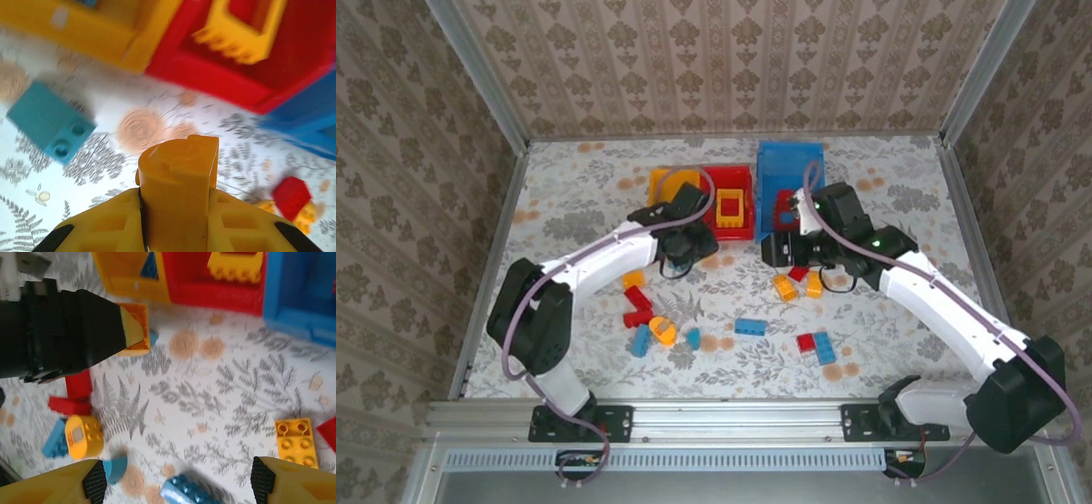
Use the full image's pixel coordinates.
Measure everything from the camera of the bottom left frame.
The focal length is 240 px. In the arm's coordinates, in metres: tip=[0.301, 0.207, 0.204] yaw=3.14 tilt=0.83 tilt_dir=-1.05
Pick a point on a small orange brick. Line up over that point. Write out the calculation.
Small orange brick: at (296, 443)
Going straight down, the gripper lands at: (262, 448)
Error right in the picture: about 0.034 m
Error up in the picture: about 0.006 m
Picture right, in the arm's axes = (cos(yaw), sin(yaw)) = (cos(3.14), sin(3.14)) = (-1.000, 0.002)
Picture up, in the arm's axes = (-sin(yaw), cos(yaw)) = (-0.002, -1.000)
Move = error right * picture right + error up * picture up = 0.034 * (-1.000, 0.002) + 0.006 * (-0.002, -1.000) = (-0.034, -0.006) m
New position = tip + move = (0.301, 0.207) + (-0.034, -0.006) = (0.267, 0.201) m
Length of the move = sqrt((-0.034)^2 + (-0.006)^2) = 0.035 m
Lined up already (within 0.02 m)? 0.035 >= 0.02, so no
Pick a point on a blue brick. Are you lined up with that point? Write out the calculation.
Blue brick: at (193, 501)
Going straight down, the gripper lands at: (262, 448)
Error right in the picture: about -0.069 m
Error up in the picture: about -0.051 m
Picture right, in the arm's axes = (cos(yaw), sin(yaw)) = (cos(3.14), sin(3.14)) = (-1.000, 0.002)
Picture up, in the arm's axes = (-sin(yaw), cos(yaw)) = (-0.002, -1.000)
Move = error right * picture right + error up * picture up = -0.069 * (-1.000, 0.002) + (-0.051) * (-0.002, -1.000) = (0.069, 0.051) m
New position = tip + move = (0.301, 0.207) + (0.069, 0.051) = (0.370, 0.258) m
Length of the move = sqrt(0.069^2 + 0.051^2) = 0.086 m
Lined up (within 0.02 m)? 0.086 >= 0.02, so no
